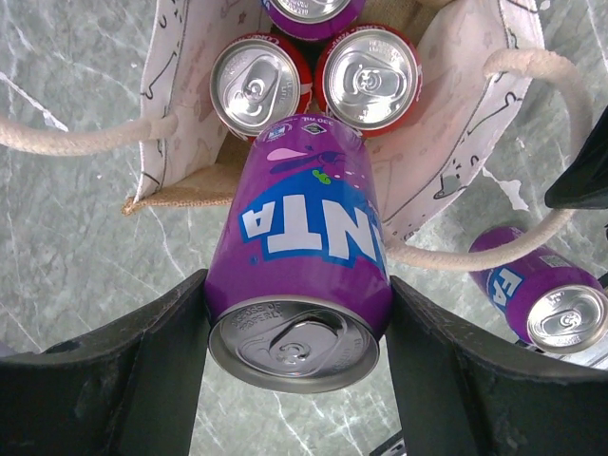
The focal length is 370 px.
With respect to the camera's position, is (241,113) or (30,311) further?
(30,311)

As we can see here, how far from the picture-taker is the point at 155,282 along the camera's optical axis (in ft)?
1.307

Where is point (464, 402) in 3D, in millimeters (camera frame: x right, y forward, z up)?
(33, 75, -35)

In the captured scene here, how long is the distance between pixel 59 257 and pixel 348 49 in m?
0.370

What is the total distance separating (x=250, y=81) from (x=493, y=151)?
22.7 centimetres

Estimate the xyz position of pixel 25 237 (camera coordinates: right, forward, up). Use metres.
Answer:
(-0.298, 0.394, -0.008)

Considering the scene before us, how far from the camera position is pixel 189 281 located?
12.8 cm

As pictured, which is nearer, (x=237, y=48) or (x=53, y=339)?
(x=237, y=48)

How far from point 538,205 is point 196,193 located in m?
0.301

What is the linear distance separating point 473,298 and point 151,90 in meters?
0.340

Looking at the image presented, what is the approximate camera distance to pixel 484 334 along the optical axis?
86mm

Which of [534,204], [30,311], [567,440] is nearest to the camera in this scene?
[567,440]

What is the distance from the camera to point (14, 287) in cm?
41.6

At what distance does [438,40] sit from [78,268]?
40.8cm

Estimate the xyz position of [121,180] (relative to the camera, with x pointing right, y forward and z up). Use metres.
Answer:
(-0.179, 0.365, 0.049)

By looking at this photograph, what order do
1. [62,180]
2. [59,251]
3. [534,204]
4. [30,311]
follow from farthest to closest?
1. [30,311]
2. [59,251]
3. [62,180]
4. [534,204]

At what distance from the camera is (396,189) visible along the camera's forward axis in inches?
9.63

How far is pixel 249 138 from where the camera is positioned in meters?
0.232

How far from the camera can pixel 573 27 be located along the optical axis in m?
0.290

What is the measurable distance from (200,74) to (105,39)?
16.2 centimetres

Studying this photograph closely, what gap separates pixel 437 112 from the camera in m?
0.248

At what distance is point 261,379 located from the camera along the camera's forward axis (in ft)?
0.432

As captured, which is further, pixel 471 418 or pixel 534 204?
pixel 534 204
